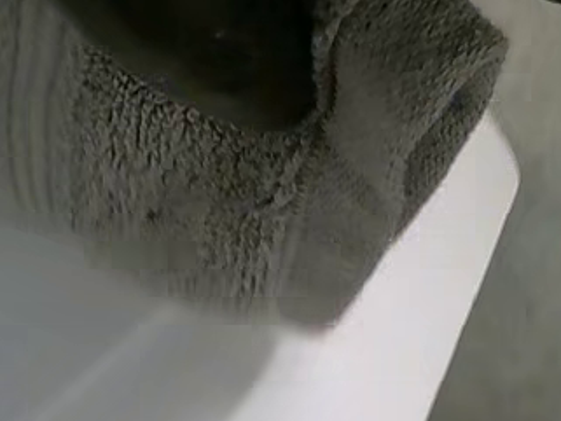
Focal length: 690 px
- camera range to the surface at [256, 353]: 0.296 metres
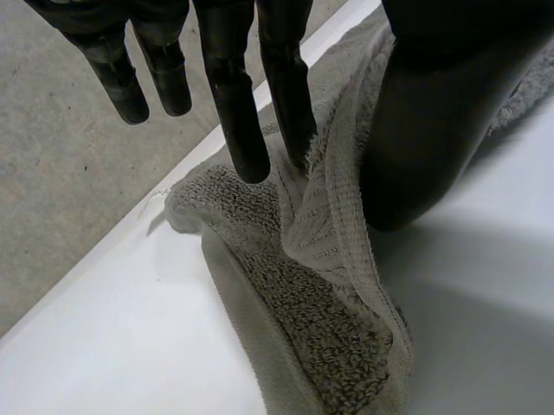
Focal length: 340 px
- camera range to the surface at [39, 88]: 0.514 metres
